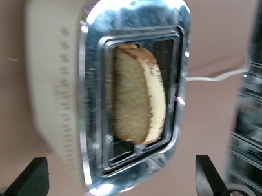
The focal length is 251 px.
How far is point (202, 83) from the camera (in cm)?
67.6
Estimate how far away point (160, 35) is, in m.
0.273
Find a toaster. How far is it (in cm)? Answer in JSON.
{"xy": [70, 106], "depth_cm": 25.2}
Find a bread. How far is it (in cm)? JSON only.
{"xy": [136, 94], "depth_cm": 24.3}
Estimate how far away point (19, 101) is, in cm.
37.1
